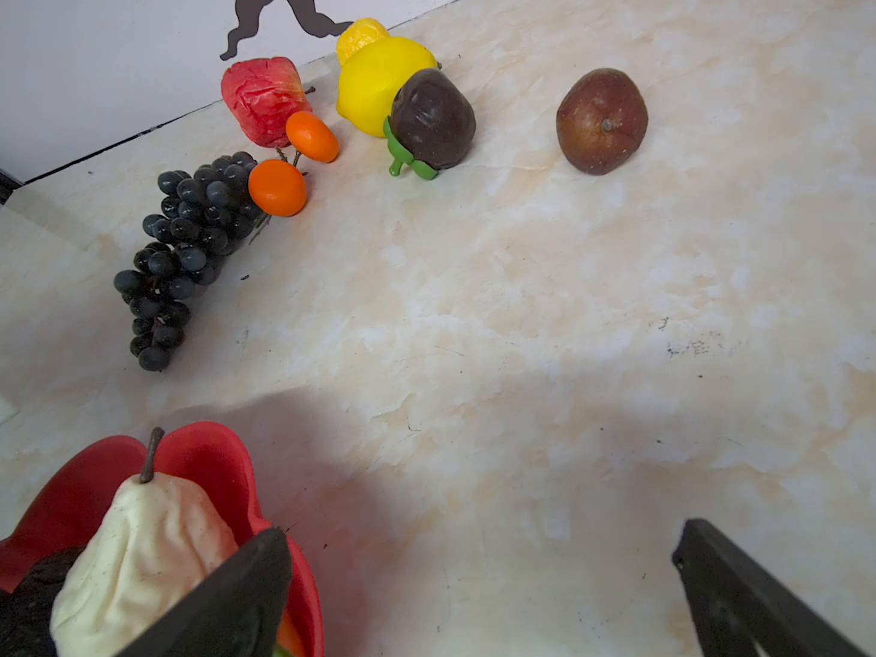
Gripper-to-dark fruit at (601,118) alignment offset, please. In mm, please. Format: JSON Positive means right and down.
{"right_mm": 64, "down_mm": -81}
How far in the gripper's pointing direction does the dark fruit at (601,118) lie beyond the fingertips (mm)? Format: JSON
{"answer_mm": 188}
